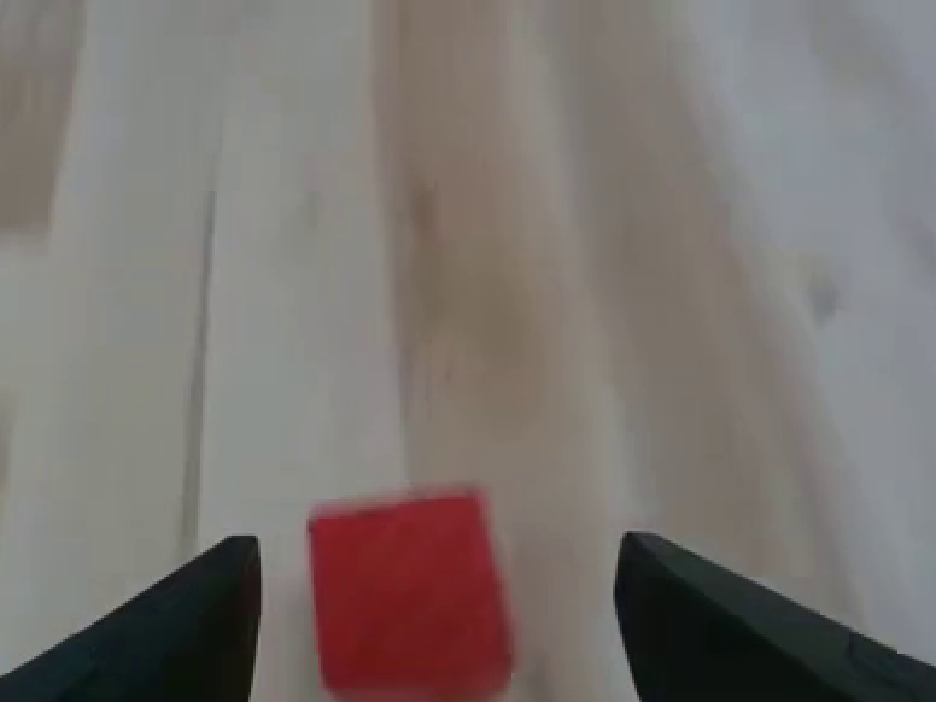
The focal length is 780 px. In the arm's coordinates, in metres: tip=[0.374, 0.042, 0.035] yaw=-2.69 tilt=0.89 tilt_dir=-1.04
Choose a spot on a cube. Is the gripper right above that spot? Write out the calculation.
Cube: pixel (408, 599)
Going straight down, the gripper lands at: (445, 594)
Offset right in the picture: about -0.005 m
Offset up in the picture: about -0.001 m
Picture right, in the arm's axes = (cos(yaw), sin(yaw)) = (cos(-2.69), sin(-2.69)) = (-0.900, -0.436)
Picture up, in the arm's axes = (-sin(yaw), cos(yaw)) = (0.436, -0.900)
Move = offset right * picture right + offset up * picture up = -0.005 * (-0.900, -0.436) + (-0.001) * (0.436, -0.900) = (0.004, 0.003) m
Target = tip + move = (0.374, 0.042) + (0.004, 0.003) = (0.378, 0.045) m
Distance to move = sqrt(0.004^2 + 0.003^2) = 0.005 m
Lined up (within 0.02 m)? 0.005 < 0.02, so yes
